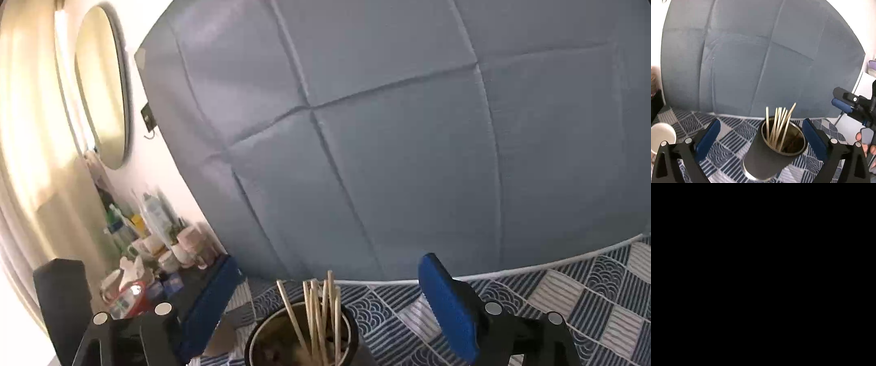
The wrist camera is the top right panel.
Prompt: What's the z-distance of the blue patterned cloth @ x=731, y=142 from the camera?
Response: 294 millimeters

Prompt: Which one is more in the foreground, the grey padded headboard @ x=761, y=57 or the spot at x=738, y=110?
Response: the grey padded headboard @ x=761, y=57

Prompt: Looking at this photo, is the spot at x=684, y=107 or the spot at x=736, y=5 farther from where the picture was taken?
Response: the spot at x=684, y=107

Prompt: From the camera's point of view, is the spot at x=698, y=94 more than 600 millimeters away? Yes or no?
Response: no

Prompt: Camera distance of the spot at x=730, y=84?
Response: 327 millimeters

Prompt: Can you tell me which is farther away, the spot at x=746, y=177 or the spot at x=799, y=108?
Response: the spot at x=799, y=108

